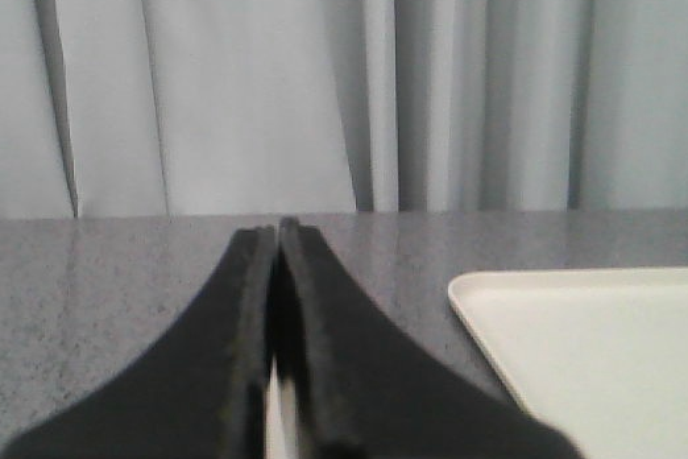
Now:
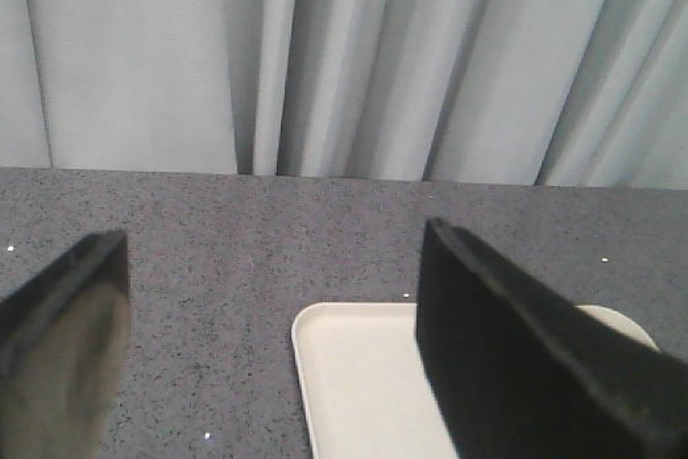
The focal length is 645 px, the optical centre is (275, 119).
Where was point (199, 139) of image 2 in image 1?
[314, 170]
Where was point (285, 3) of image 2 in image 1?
[384, 10]
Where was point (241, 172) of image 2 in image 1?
[362, 209]
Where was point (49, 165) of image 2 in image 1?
[165, 213]
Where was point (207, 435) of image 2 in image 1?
hidden
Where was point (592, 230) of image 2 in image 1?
out of view
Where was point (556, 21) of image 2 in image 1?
[673, 1]
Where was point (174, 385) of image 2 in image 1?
hidden
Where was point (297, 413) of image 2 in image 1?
[472, 361]
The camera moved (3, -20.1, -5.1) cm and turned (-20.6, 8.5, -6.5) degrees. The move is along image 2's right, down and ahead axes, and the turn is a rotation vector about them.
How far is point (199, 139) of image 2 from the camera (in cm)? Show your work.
Match in image 1: (314, 170)
Lens distortion: small
Corrected for the turn = (314, 170) rotated by (20.6, -8.5, 6.5) degrees = (224, -68)
Disparity in y = -68 - 139 = -207 px
Pixels from centre = -68 - 119 = -187 px
Depth = (focal length * move down - pixels from centre * move ahead) / disparity = (645 * (-20.1) - (-187) * (-5.1)) / (-207) = (-12964.5 - 953.7) / (-207) = -13918.2 / (-207) = 67.2 cm
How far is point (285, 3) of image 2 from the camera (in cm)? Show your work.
Match in image 1: (384, 10)
Lens distortion: small
Corrected for the turn = (384, 10) rotated by (20.6, -8.5, 6.5) degrees = (322, -242)
Disparity in y = -242 - 3 = -245 px
Pixels from centre = -242 - 119 = -361 px
Depth = (focal length * move down - pixels from centre * move ahead) / disparity = (645 * (-20.1) - (-361) * (-5.1)) / (-245) = (-12964.5 - 1841.1) / (-245) = -14805.6 / (-245) = 60.4 cm
